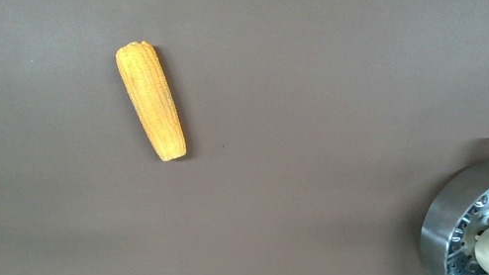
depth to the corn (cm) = 47
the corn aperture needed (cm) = 5
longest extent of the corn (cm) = 15
